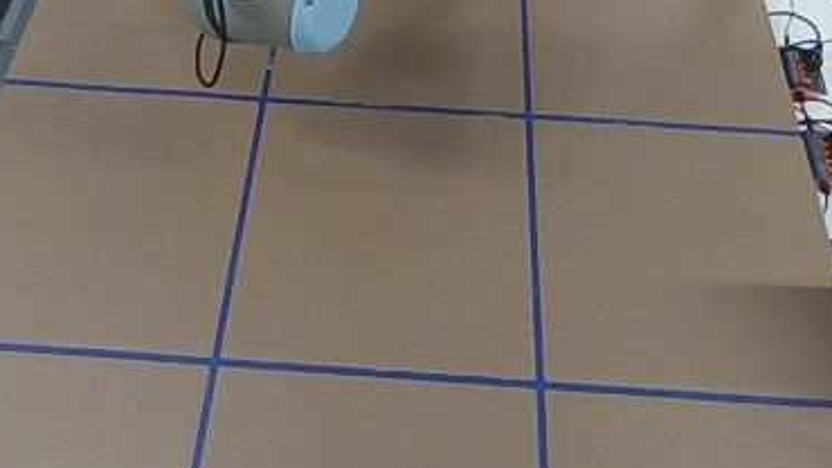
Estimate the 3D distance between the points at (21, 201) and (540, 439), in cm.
75.6
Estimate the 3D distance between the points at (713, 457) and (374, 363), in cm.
40.9
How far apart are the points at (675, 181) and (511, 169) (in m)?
0.232
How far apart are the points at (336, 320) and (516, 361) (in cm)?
23.0
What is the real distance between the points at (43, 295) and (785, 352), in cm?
94.3
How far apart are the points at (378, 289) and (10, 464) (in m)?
0.477
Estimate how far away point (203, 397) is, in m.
1.002
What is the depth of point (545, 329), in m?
1.049
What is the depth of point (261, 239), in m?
1.121
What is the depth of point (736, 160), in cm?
119.6
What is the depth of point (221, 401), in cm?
99.9
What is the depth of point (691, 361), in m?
1.028
